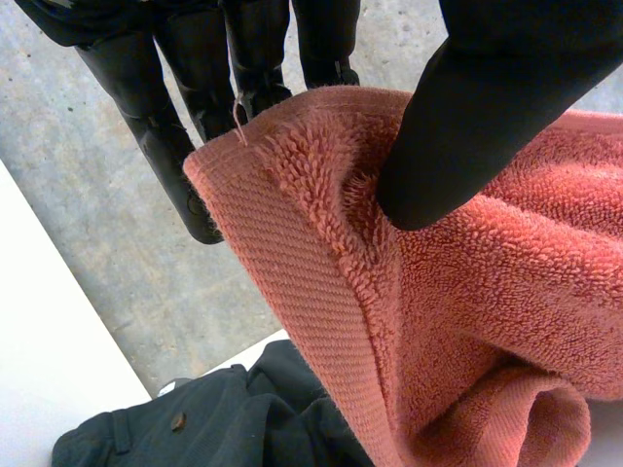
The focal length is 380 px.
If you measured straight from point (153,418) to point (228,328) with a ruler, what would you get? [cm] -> From point (153,418) to point (228,328) it is 27.3 centimetres.
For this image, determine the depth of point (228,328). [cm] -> Point (228,328) appears at a camera distance of 60.7 centimetres.
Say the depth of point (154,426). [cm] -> The camera is separated from point (154,426) by 32.4 centimetres.
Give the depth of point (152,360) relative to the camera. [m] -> The estimated depth of point (152,360) from the camera is 0.599 metres.
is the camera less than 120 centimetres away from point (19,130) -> yes
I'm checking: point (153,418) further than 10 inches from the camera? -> yes
